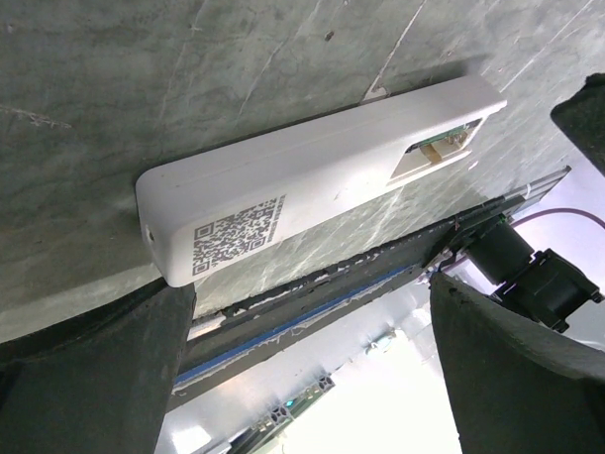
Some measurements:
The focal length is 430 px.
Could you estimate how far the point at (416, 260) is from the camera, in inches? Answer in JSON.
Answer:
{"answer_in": 17.5}
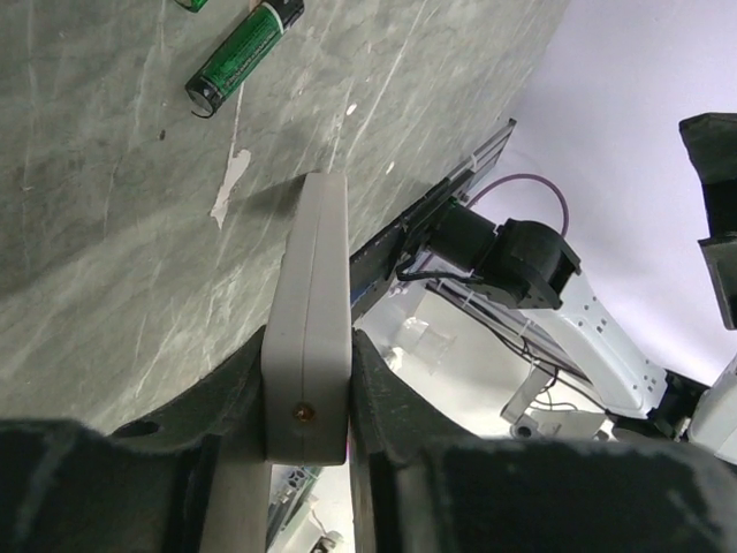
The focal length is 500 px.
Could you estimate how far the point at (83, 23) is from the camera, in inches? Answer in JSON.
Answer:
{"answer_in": 3.9}
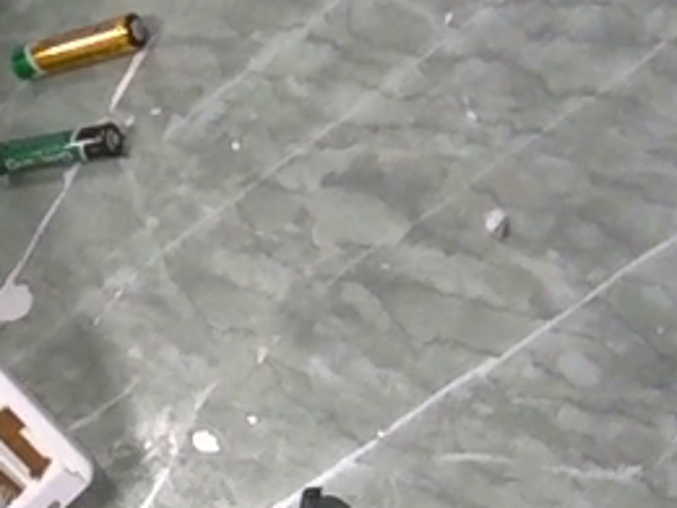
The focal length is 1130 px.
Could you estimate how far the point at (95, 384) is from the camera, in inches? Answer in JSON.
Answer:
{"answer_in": 12.6}
